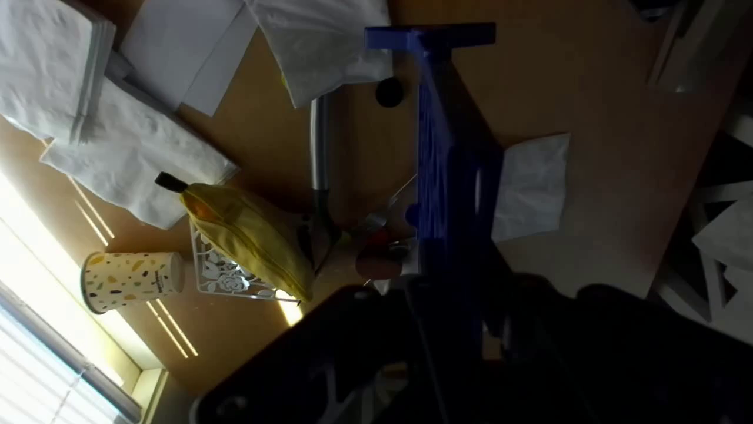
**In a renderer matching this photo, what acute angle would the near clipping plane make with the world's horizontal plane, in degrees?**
41

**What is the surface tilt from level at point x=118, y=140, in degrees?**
5

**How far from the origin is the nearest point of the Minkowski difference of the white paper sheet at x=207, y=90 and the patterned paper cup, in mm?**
224

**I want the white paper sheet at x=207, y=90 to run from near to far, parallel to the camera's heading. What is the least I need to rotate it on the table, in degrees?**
40

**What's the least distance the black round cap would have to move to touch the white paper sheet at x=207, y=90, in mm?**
137

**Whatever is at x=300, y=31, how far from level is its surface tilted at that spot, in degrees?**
30

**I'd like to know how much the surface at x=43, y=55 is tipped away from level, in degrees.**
4

